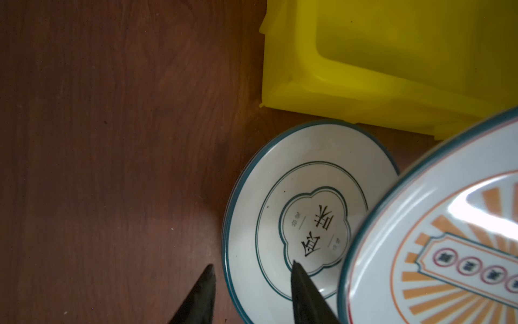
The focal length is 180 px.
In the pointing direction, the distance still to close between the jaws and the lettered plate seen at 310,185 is 88 millimeters.
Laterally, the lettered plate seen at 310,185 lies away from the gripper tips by 56 millimeters right.
